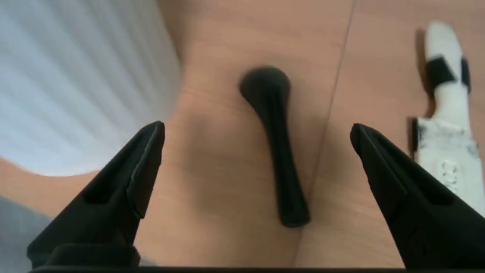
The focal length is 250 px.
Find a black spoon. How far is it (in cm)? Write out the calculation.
Location: (274, 144)
Edge pixels: (258, 67), (307, 223)
Size in the image = √((307 − 258)² + (223 − 67)²) = 164 px
True size ≈ 13.3 cm
Distance from the camera = focal length × true size / size in the image = 250 × 13.3 / 164 = 20.3 cm
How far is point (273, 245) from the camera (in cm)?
16.8
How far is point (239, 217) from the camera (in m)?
0.177
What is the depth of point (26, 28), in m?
0.115
